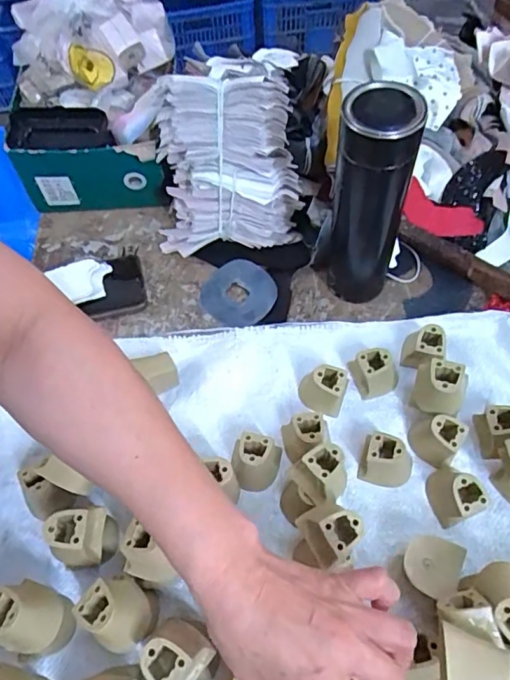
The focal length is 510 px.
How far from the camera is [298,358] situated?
52.1cm

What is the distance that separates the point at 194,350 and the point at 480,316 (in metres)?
0.298

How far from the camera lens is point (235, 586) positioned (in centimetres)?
27.9

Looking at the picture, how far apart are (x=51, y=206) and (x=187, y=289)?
0.217 meters

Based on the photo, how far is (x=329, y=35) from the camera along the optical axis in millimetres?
1719

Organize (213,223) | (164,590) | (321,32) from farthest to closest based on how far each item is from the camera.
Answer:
(321,32), (213,223), (164,590)

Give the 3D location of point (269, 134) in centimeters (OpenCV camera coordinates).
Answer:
(1.5, -21.0, 51.9)

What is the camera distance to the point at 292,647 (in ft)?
0.865

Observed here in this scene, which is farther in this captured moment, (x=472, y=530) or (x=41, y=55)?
(x=41, y=55)

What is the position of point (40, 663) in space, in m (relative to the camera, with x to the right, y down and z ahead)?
(-0.166, 0.250, 0.392)

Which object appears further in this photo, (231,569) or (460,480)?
(460,480)

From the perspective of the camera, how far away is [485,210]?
0.567m

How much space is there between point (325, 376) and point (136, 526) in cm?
21.6

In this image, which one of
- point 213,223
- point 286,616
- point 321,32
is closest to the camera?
point 286,616

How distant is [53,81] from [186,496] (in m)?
0.567

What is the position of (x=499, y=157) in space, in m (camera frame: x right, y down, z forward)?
(0.276, -0.206, 0.573)

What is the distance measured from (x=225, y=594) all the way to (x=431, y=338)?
1.051ft

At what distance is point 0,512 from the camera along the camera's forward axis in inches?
17.85

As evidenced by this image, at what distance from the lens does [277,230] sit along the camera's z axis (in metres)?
0.589

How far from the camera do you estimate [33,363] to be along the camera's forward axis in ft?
0.896

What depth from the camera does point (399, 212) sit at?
1.843ft

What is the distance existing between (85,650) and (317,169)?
1.749ft

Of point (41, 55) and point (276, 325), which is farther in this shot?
point (41, 55)
